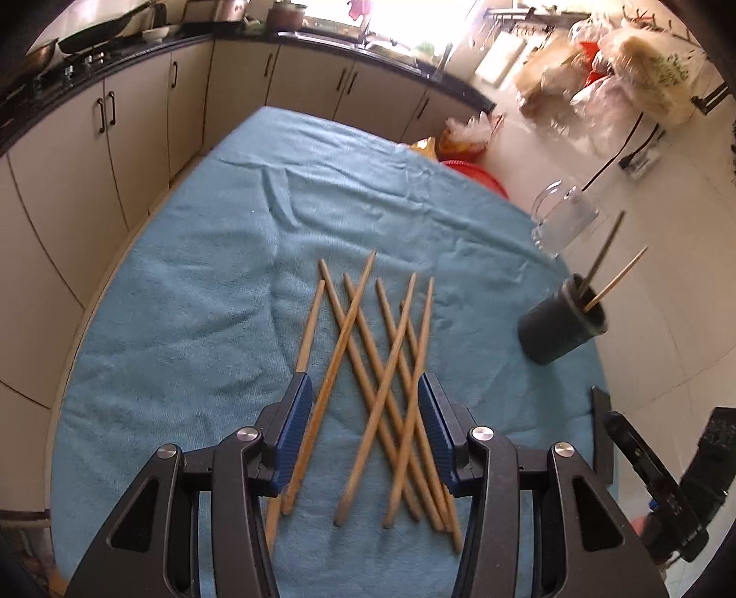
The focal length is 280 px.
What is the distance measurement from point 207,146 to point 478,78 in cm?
166.4

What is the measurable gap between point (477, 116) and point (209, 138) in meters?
1.460

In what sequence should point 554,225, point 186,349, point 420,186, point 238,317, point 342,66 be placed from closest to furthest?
point 186,349, point 238,317, point 420,186, point 554,225, point 342,66

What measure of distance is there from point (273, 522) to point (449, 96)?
1547 mm

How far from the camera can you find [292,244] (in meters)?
0.262

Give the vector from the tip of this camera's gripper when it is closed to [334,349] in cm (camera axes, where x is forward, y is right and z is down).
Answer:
(9.0, -2.4, -0.1)

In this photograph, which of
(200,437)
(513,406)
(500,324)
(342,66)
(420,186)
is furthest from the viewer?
(342,66)

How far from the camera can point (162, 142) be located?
0.848 m

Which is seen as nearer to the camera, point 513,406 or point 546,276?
point 513,406

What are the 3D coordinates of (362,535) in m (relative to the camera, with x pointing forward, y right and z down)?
(0.149, -0.003, 0.159)

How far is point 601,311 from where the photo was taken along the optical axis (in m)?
0.265

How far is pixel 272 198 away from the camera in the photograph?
0.284m

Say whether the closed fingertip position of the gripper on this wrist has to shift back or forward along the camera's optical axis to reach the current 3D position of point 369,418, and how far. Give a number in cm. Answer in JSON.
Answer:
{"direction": "forward", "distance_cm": 7.0}

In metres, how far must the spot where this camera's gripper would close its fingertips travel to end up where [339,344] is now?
0.092

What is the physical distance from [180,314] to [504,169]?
118.3cm

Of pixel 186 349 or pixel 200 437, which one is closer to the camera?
pixel 200 437

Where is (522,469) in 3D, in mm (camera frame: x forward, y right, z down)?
(62, 45, 47)

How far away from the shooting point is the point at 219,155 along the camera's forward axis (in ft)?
0.965

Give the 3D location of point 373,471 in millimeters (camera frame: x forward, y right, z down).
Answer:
(181, 5, 119)

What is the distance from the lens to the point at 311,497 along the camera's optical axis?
156 mm

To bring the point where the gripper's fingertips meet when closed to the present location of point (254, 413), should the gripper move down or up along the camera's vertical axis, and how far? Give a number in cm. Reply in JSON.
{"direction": "down", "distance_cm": 3.8}

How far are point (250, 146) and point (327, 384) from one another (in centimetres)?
33.4

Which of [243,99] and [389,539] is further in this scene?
[243,99]

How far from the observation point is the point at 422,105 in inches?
43.68

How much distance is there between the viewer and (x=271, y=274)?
235mm

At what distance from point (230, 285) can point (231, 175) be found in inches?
6.32

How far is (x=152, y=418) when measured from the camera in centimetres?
13.8
